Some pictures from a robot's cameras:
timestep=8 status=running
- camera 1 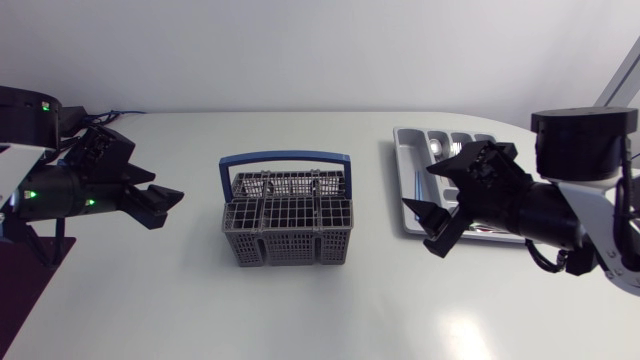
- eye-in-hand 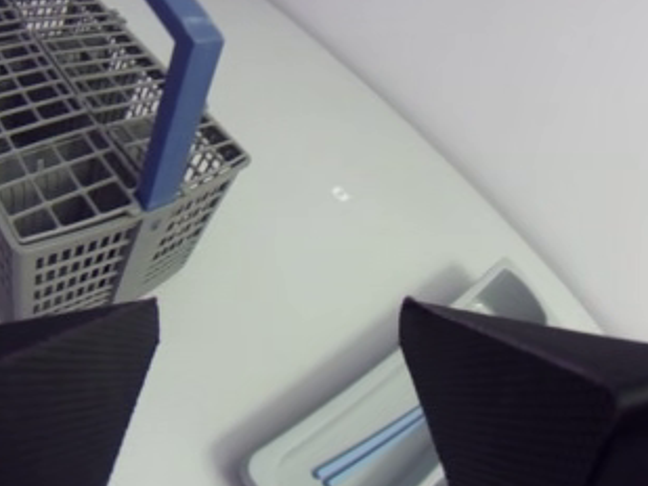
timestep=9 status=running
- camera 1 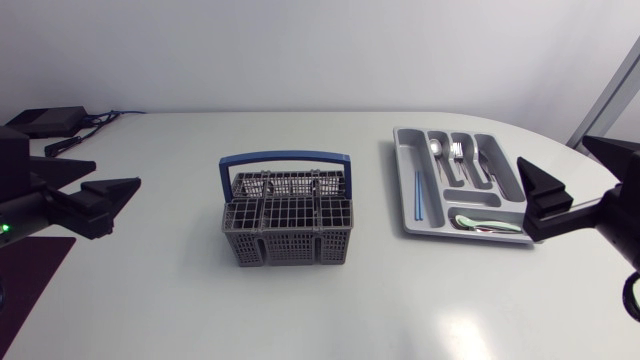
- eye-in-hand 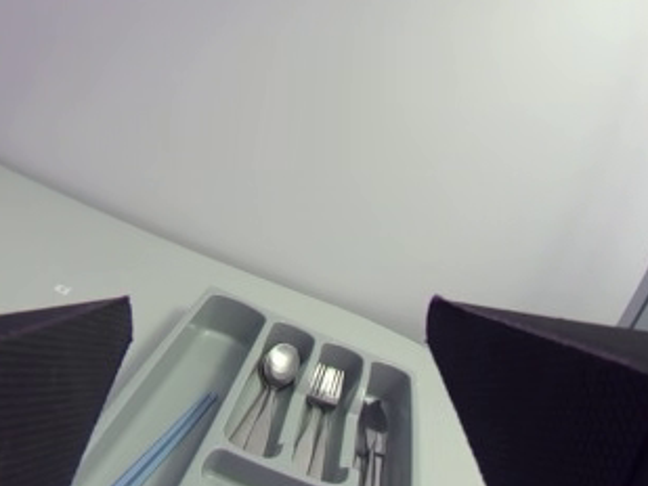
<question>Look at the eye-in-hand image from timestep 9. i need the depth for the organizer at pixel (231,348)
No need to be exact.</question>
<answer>Roughly 0.58 m from the viewpoint.</answer>
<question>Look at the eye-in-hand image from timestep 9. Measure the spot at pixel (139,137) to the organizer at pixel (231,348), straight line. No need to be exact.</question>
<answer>~0.40 m</answer>
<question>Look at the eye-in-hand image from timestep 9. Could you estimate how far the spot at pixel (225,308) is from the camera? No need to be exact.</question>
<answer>The depth is 0.59 m.</answer>
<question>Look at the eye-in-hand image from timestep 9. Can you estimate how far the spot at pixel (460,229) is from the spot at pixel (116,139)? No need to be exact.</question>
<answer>Around 0.61 m.</answer>
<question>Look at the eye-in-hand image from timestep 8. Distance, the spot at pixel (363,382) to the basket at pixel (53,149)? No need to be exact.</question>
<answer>Just about 0.24 m.</answer>
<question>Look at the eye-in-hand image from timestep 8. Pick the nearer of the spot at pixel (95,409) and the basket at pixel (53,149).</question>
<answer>The nearer one is the spot at pixel (95,409).</answer>
